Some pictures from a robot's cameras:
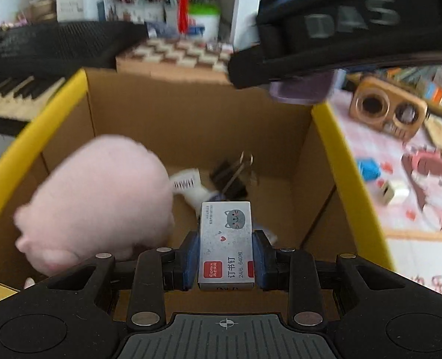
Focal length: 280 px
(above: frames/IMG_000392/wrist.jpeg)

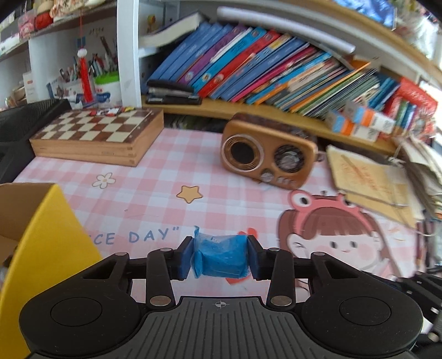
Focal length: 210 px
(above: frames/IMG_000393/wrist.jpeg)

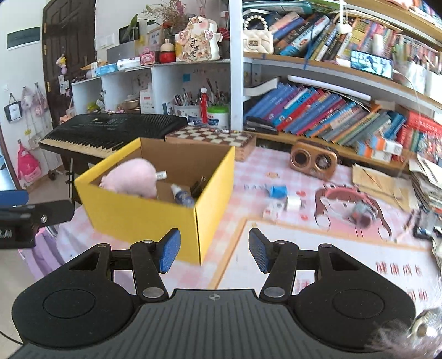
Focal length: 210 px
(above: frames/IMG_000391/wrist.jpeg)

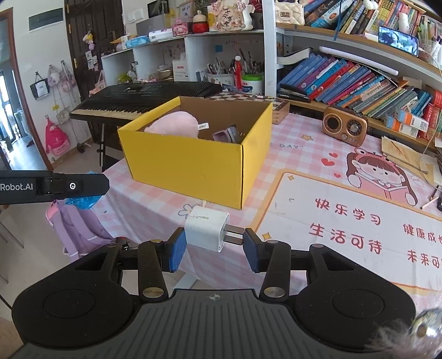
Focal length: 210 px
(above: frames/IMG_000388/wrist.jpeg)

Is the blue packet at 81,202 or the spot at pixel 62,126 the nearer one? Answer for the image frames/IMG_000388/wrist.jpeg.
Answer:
the blue packet at 81,202
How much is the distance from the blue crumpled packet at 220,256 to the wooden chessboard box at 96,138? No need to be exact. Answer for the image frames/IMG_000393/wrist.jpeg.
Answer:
approximately 29 centimetres
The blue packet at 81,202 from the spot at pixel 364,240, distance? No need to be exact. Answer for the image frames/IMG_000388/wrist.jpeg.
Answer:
approximately 37 centimetres
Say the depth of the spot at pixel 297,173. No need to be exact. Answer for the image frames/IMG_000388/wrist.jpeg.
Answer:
approximately 40 centimetres
